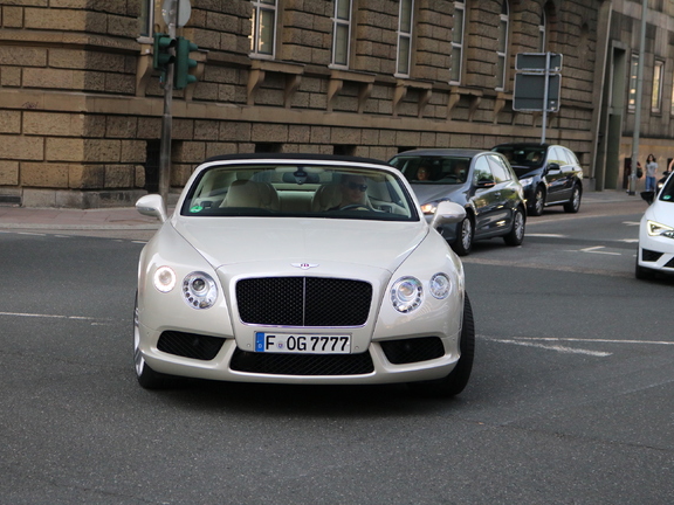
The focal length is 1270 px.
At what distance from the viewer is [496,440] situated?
593 centimetres

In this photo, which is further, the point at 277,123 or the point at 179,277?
the point at 277,123

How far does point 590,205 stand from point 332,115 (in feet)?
30.9

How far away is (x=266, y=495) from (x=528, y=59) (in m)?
26.7

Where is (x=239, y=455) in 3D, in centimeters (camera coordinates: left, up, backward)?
(42, -88, -549)

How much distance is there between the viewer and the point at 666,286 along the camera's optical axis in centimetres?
1349

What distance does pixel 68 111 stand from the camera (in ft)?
73.6

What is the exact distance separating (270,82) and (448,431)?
22.5 meters

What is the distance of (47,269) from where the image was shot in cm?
1322

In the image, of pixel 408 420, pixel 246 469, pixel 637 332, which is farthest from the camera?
pixel 637 332

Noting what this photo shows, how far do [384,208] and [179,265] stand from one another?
5.84 feet

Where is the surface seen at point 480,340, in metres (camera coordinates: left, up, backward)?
(-1.03, -0.63, -9.08)

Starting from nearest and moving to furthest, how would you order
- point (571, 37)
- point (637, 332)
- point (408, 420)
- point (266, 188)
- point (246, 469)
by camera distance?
point (246, 469) < point (408, 420) < point (266, 188) < point (637, 332) < point (571, 37)

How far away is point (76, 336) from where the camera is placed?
8.75 metres

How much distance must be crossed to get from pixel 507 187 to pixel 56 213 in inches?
307

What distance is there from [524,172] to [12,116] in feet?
36.6

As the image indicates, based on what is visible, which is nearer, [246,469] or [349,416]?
[246,469]

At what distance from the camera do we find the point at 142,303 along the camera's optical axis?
6.56 meters

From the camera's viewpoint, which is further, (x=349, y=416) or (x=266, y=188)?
(x=266, y=188)

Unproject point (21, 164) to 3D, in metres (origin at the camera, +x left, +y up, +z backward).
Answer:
(5.61, 1.57, -22.49)

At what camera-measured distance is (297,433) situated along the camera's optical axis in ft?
19.6

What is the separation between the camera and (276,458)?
5447 millimetres

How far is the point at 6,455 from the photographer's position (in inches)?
211
